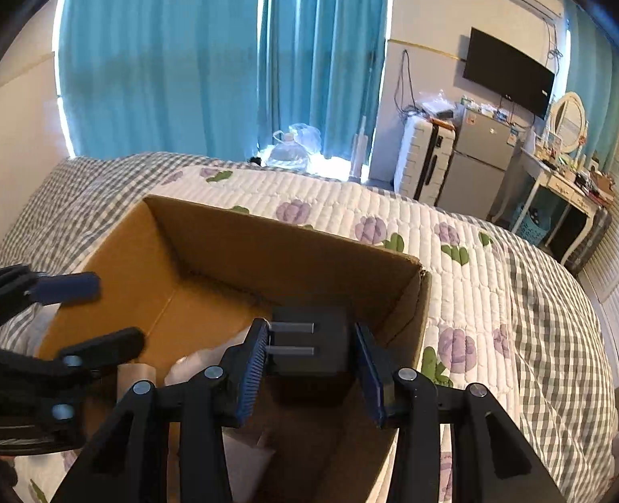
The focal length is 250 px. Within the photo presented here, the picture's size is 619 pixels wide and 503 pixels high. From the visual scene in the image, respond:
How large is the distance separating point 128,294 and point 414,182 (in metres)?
1.570

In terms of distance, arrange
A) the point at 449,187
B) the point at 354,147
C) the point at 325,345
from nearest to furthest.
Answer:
the point at 325,345
the point at 449,187
the point at 354,147

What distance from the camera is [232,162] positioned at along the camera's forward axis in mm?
411

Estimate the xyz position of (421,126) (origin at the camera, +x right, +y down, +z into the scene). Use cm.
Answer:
(63.1, -71.7, 117.2)

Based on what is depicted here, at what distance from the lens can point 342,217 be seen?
302 mm

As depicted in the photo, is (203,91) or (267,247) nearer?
(267,247)

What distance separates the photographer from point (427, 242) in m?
0.278

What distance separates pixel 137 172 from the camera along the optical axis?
14.45 inches

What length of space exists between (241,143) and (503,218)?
209.4 centimetres

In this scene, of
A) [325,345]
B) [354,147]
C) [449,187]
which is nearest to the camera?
[325,345]

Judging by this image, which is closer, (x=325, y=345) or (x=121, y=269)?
(x=325, y=345)

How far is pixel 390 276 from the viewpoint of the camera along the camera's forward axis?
0.138m

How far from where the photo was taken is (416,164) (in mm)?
1343

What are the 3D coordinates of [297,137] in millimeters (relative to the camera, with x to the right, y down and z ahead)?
(-81, -781, 1577)

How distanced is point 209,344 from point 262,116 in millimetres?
1994

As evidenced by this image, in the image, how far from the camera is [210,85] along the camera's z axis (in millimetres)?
1113

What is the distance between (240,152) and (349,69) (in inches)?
40.48

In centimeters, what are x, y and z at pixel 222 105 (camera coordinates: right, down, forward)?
(-54.3, -91.9, 129.4)

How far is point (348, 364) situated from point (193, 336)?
6.57 inches

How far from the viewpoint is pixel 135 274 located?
0.176 m

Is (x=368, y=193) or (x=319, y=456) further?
(x=368, y=193)

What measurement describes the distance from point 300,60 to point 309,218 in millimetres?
1838

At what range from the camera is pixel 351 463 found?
9.8 cm
